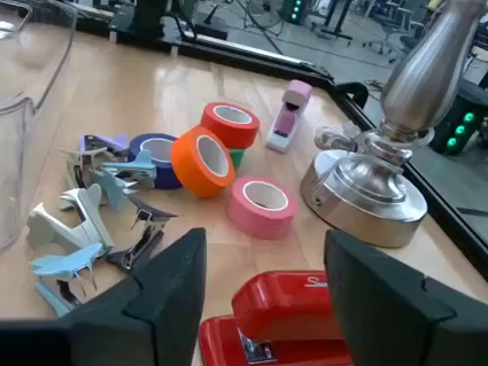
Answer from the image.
12 cm forward along the gripper axis — would that still leave it short of the red roll at (231, 122)? True or false? true
12 cm forward along the gripper axis — would that still leave it short of the plain pink roll at (262, 207)? True or false? true
The red roll at (231, 122), left or right of the fingertips, and how much? I need it in cm. Use a full sentence. The sideways correction needed to align the end effector with the red roll at (231, 122) is 1.4 cm left.
